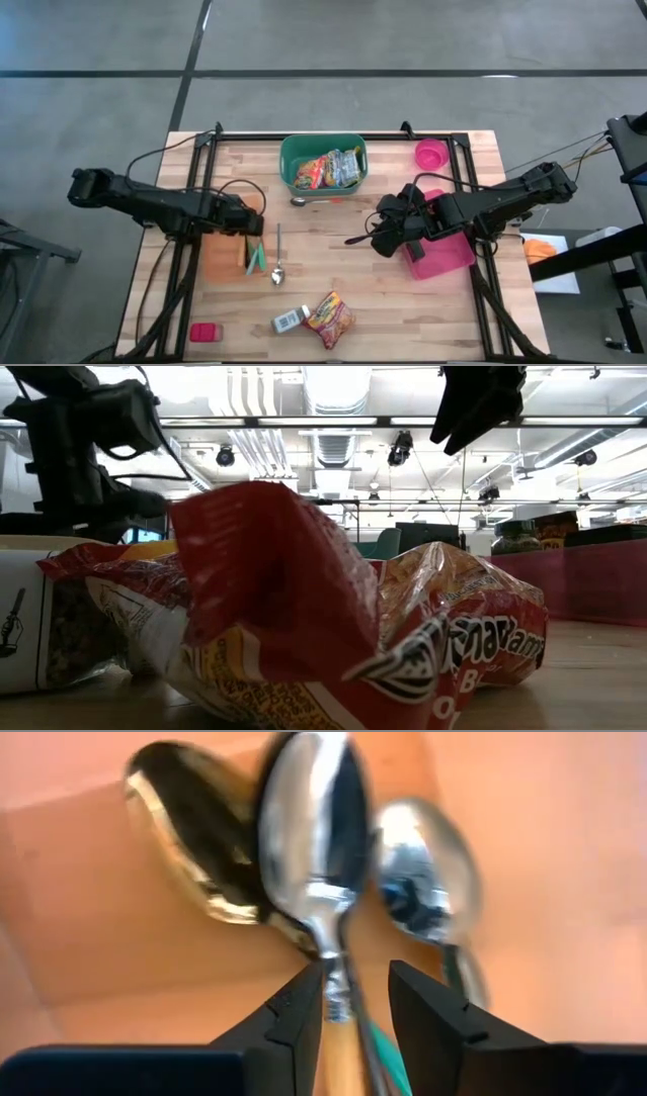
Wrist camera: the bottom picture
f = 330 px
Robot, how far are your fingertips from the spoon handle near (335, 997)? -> around 1.1 cm
